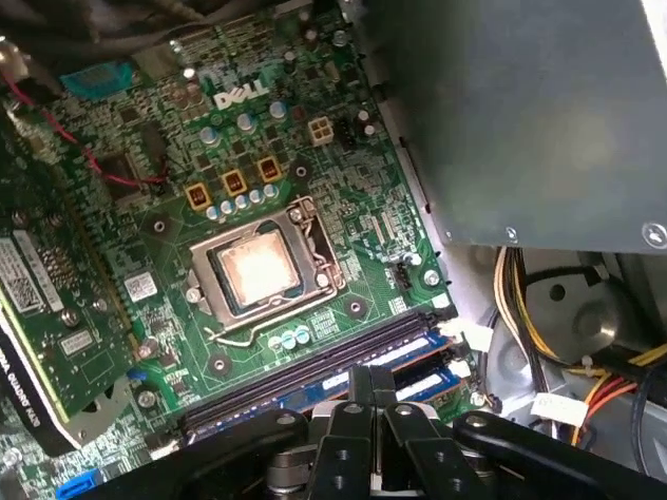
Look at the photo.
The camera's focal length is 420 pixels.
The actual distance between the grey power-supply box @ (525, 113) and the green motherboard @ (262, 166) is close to twelve centimetres.
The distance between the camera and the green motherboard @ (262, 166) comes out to twenty-one centimetres.
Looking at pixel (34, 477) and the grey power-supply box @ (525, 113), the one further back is pixel (34, 477).
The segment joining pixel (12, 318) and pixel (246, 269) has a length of ten centimetres.
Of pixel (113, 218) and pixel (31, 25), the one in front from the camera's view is pixel (31, 25).
